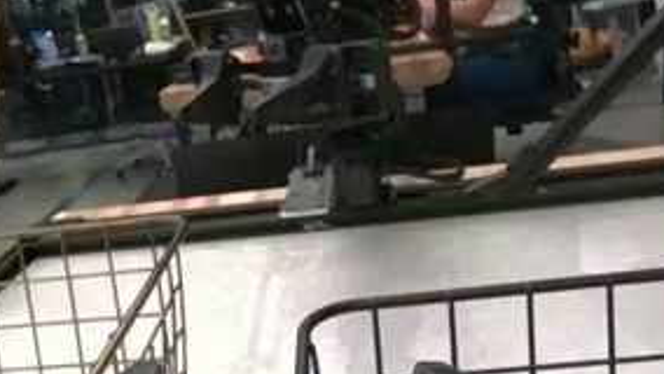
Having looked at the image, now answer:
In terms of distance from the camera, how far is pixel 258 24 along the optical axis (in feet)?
2.05

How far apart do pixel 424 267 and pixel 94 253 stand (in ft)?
1.17

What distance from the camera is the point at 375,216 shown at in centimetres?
78.2

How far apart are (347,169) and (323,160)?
14.2 cm

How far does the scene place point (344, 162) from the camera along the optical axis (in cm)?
77.4

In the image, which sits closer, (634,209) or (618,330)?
(618,330)

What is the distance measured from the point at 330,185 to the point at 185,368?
386 mm

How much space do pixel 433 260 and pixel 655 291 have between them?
17.5 cm

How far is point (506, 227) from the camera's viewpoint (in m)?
0.73

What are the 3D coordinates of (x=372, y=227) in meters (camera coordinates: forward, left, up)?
(0.771, -0.037, -0.042)

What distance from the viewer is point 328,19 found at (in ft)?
1.98

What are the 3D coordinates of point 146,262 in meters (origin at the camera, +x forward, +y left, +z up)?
(0.744, 0.188, -0.076)

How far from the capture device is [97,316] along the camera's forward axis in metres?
0.62

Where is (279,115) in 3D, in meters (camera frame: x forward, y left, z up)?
(0.562, 0.041, 0.051)

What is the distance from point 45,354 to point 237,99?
256mm

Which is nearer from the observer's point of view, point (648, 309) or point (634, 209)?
point (648, 309)

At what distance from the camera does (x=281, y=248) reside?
2.421ft

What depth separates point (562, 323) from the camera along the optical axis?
53.2cm

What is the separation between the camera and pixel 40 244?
0.84m

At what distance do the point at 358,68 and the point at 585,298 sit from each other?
0.758ft
